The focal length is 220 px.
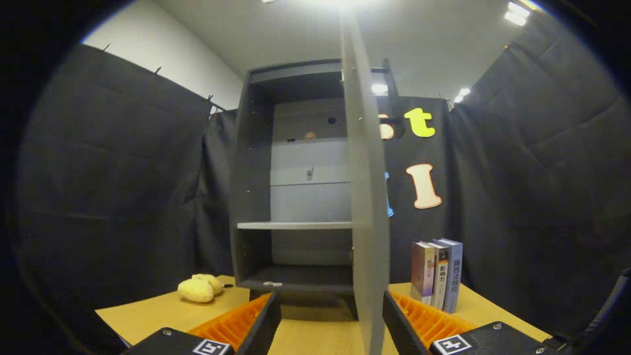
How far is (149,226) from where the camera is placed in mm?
882

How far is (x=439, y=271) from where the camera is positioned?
0.466 metres

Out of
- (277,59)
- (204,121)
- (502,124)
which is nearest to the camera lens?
(502,124)

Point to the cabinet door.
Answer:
(365, 222)

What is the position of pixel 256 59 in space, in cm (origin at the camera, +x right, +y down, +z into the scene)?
(-73.9, -166.9, 222.4)

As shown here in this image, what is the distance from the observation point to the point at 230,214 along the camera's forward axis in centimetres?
57.8

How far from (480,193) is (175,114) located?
1940 mm

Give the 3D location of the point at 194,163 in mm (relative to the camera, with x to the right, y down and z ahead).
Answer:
(-785, -125, 1265)

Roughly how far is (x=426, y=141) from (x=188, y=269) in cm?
172.3

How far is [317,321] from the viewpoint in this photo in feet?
1.626

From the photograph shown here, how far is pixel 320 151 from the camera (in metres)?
0.872

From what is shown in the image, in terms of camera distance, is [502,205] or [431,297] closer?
[431,297]

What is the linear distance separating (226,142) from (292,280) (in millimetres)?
1169

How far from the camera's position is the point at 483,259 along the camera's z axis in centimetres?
79.8

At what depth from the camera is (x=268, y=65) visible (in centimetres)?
71.0

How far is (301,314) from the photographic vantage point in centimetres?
54.6

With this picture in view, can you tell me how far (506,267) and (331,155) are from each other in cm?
100.5

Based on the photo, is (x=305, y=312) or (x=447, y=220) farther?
(x=447, y=220)

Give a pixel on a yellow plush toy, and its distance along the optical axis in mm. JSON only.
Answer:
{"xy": [200, 287], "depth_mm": 580}
